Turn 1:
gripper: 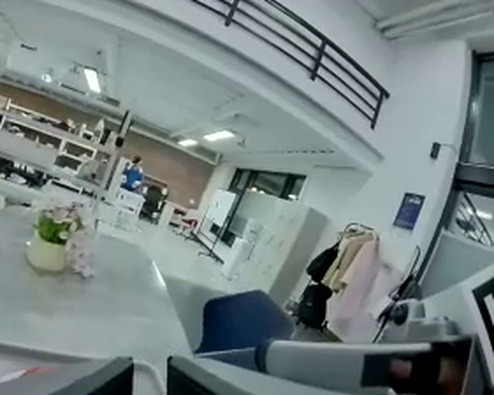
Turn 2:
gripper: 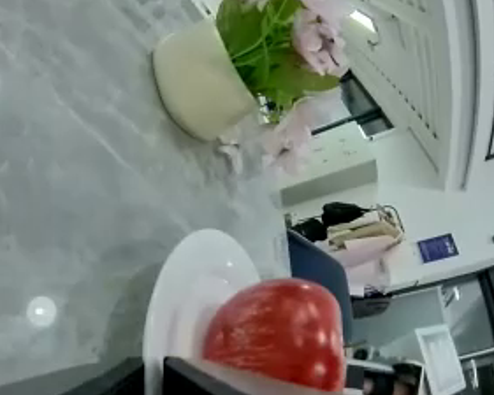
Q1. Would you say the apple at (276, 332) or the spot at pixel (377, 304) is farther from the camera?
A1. The spot at pixel (377, 304)

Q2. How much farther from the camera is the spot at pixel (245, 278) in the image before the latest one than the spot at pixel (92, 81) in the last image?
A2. 4.57 m

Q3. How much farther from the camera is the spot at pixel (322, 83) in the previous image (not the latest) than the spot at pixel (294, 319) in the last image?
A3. 3.55 m

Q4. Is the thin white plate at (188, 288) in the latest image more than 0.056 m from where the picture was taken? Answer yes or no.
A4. Yes

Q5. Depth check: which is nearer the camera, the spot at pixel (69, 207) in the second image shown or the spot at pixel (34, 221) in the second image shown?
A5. The spot at pixel (34, 221) in the second image shown

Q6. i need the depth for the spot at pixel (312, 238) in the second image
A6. About 3.49 m

